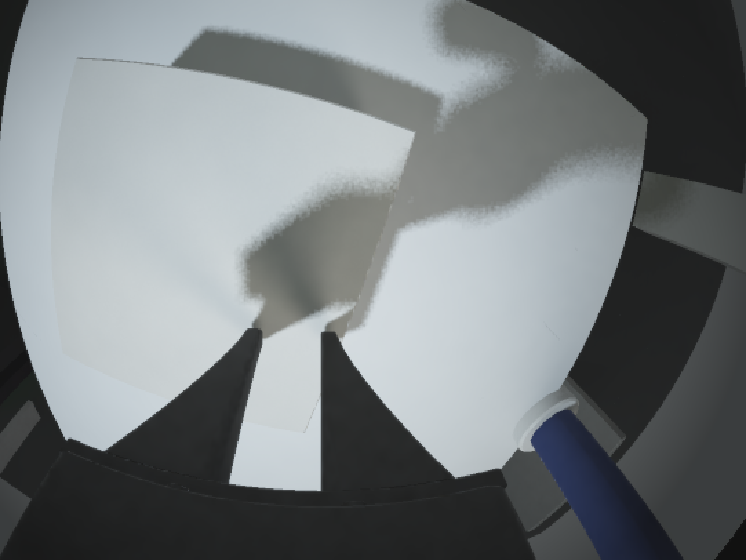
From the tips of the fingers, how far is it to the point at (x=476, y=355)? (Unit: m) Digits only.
0.18
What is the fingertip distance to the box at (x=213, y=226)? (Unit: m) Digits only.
0.05
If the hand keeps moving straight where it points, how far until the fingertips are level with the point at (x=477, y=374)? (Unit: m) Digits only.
0.08
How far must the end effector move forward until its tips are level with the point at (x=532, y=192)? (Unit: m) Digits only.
0.09
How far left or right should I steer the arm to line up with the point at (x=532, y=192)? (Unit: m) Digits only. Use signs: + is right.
0.16
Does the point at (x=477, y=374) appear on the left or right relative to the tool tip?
right
